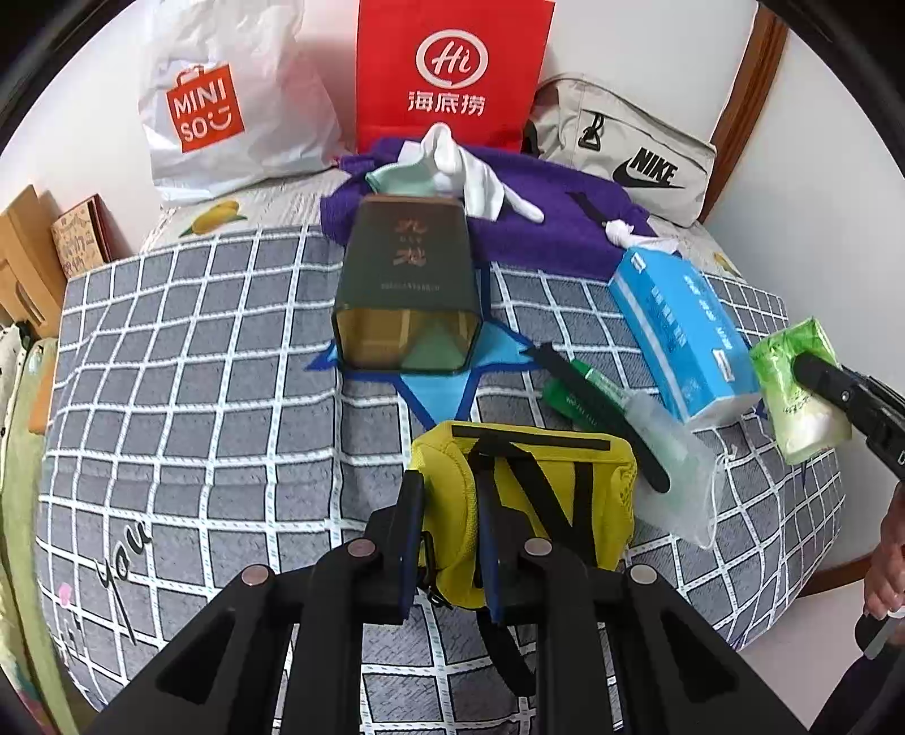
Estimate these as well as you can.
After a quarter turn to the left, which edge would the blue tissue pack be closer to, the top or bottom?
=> Top.
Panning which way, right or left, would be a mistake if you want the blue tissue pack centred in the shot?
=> Left.
